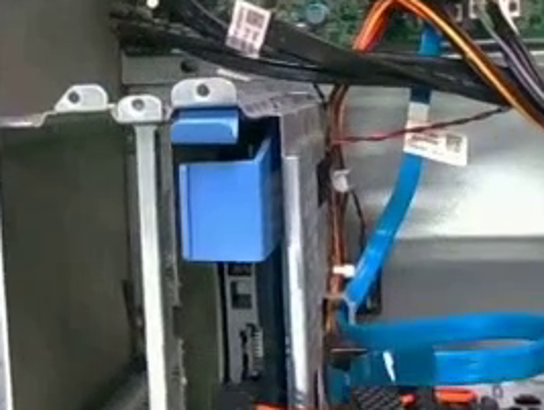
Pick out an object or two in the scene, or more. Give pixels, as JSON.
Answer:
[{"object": "flat blue data cable", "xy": [447, 347]}]

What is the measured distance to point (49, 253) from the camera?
0.955ft

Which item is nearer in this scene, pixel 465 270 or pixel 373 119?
pixel 373 119

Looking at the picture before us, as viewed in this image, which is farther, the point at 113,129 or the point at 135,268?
the point at 135,268

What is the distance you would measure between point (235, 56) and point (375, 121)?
5.7 centimetres

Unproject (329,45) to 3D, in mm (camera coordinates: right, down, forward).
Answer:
(19, -54, 271)

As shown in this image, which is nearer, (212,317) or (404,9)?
(212,317)

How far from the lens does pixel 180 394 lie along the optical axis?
229mm

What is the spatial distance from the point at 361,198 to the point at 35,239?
149mm

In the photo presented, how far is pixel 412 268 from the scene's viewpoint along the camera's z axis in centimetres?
36.8

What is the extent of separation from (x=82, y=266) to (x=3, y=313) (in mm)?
103

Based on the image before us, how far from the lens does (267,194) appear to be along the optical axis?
0.216m

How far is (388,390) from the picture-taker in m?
0.159

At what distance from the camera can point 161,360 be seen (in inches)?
8.92

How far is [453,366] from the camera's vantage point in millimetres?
186

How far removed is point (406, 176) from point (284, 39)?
6.6 centimetres

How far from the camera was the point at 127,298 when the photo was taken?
1.222ft

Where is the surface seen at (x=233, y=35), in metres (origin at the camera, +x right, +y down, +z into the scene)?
(-0.014, -0.060, 0.280)
